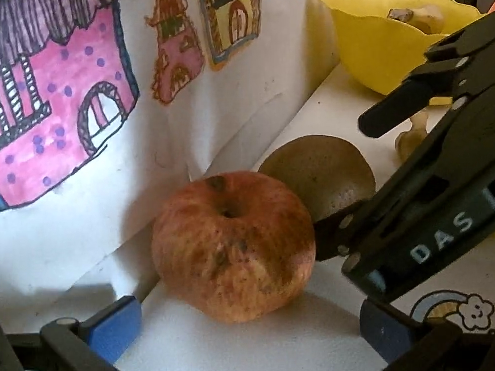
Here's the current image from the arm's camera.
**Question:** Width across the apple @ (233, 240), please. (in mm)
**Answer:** 64

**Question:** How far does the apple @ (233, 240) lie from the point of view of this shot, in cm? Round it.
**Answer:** 13

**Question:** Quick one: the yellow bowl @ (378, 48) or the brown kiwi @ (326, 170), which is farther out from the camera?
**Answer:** yellow bowl

